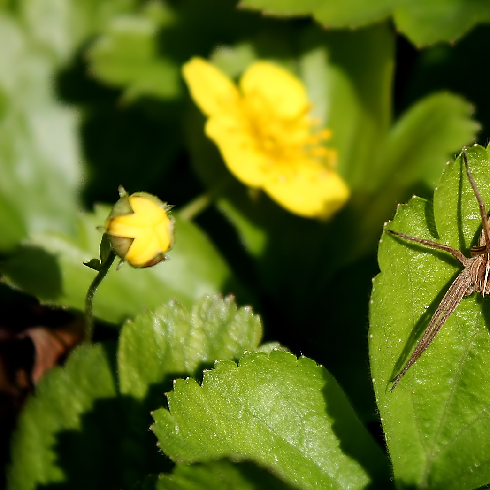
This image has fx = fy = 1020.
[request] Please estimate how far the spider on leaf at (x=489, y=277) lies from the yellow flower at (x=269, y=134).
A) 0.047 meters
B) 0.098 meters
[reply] A
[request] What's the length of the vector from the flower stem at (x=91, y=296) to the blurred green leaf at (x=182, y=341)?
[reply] 0.011 meters
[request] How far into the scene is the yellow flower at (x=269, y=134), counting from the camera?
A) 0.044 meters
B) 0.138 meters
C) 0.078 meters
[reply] B
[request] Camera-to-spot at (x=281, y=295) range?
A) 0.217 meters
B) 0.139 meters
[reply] B
